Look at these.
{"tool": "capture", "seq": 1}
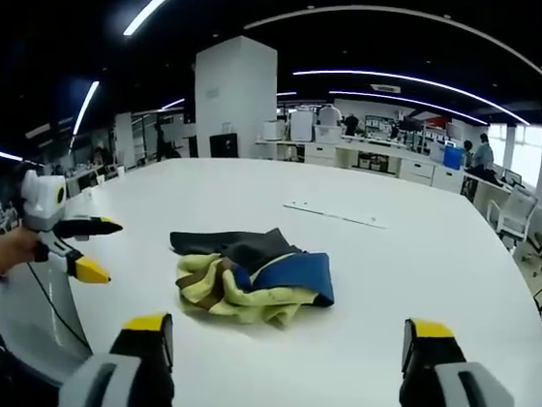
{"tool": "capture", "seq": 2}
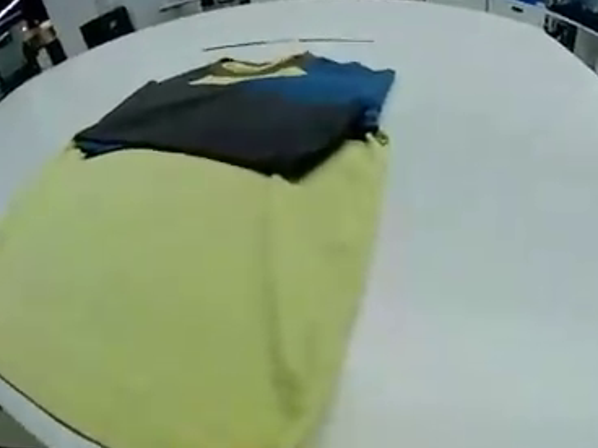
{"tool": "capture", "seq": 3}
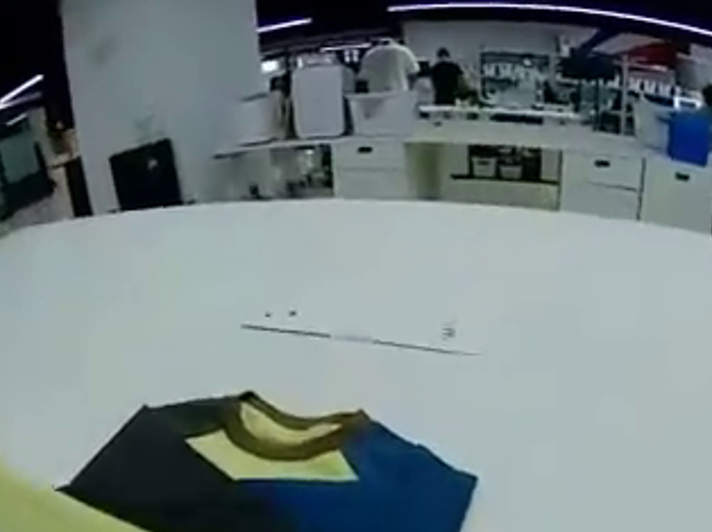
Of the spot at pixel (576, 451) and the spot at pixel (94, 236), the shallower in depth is the spot at pixel (576, 451).
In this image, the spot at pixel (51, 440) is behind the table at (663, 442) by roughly 0.07 m.
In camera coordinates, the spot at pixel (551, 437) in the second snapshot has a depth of 0.09 m.
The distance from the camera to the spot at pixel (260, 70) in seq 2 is 0.37 m.
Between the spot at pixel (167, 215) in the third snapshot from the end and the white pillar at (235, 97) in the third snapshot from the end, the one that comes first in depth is the spot at pixel (167, 215) in the third snapshot from the end.
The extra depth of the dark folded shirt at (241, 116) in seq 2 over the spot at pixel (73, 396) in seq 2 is 0.16 m.
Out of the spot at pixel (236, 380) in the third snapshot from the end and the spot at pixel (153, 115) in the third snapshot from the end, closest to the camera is the spot at pixel (236, 380) in the third snapshot from the end.
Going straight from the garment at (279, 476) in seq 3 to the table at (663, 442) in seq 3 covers 0.33 m.
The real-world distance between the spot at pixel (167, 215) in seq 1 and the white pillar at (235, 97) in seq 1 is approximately 2.71 m.
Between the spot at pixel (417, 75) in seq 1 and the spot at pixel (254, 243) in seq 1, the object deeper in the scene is the spot at pixel (417, 75) in seq 1.
